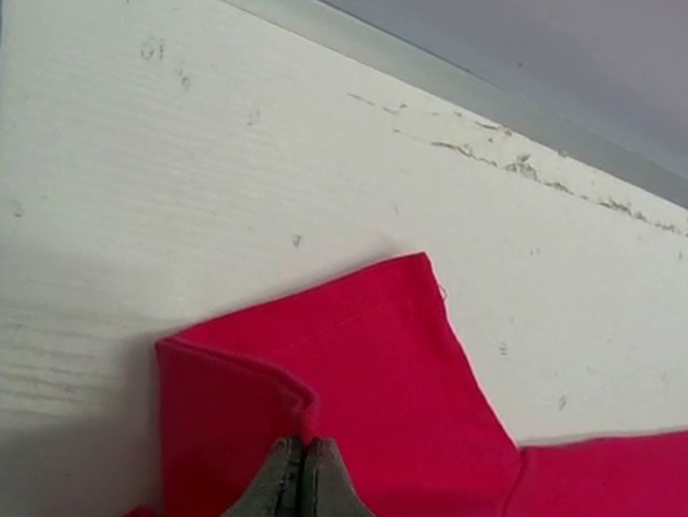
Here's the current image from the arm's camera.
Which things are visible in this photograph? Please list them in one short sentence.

The photograph shows a red cloth, a marked white surface, a greyish area beyond its edge, and dark gripper tips.

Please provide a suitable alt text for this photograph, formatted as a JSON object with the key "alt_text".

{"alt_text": "A red piece of fabric, partly folded over, lies on a scuffed white surface with dark gripper tips at the bottom edge."}

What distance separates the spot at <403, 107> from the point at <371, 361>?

~100 millimetres

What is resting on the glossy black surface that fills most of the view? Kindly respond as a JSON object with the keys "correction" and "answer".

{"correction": "The surface is not glossy black; it is white or off-white with scuff marks.", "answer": "A piece of red fabric is resting on it."}

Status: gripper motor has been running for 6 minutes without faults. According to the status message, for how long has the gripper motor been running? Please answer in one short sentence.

The gripper motor has been running for 6 minutes.

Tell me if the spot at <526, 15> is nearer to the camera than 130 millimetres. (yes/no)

No

